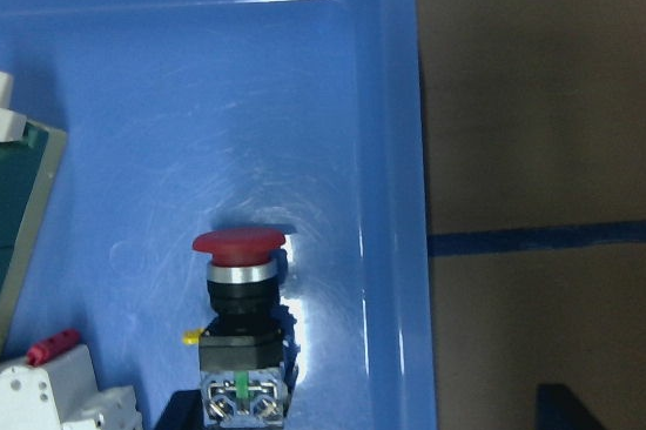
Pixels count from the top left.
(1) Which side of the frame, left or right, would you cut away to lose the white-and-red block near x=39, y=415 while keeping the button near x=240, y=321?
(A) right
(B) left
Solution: B
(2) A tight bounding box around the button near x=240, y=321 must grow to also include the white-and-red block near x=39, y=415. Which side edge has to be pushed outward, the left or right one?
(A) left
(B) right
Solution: A
